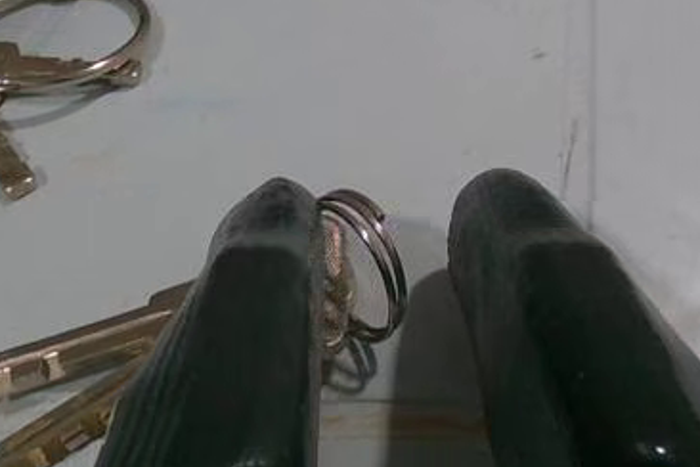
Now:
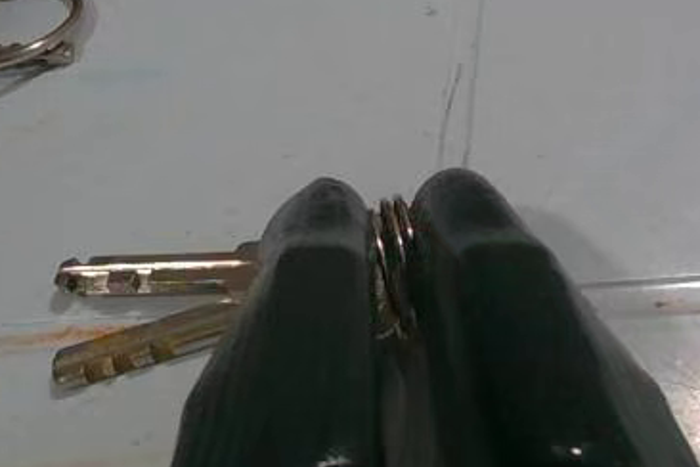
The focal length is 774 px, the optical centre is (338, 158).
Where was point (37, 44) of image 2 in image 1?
[101, 63]
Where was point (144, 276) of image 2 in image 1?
moved
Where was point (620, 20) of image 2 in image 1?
out of view
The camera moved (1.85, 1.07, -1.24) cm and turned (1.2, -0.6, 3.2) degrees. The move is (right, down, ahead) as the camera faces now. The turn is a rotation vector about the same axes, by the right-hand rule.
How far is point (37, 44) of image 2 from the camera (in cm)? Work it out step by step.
In image 1: (101, 63)
Lens distortion: small
Without the rotation = (101, 63) rotated by (-1.2, 0.6, -3.2) degrees = (106, 93)
Parallax in x = 106 - 37 = 69 px
Pixels from centre = 106 - 338 = -232 px
Depth = (focal length · move right - pixels from centre · move ahead) / parallax = (774 · 1.85 - (-232) · (-1.24)) / 69 = (1431.9 - 287.68) / 69 = 1144.22 / 69 = 16.6 cm
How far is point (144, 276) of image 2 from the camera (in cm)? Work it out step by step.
In image 1: it moved, so can't triangulate
Estimated depth ≈ 11.4 cm
